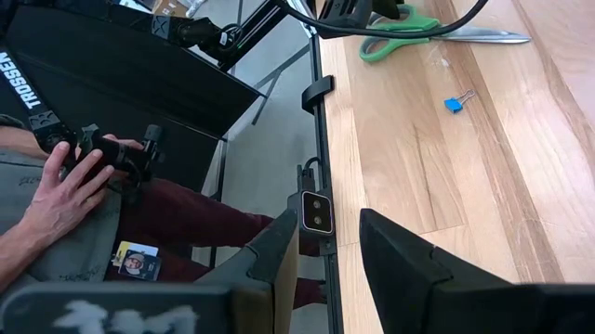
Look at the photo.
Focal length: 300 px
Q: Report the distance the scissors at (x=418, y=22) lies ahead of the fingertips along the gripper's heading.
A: about 27.7 cm
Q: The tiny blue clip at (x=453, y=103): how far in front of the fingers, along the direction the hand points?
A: about 19.1 cm
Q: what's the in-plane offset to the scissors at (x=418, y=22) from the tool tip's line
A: 12.4 cm right, 9.2 cm up
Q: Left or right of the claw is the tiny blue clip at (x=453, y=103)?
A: right
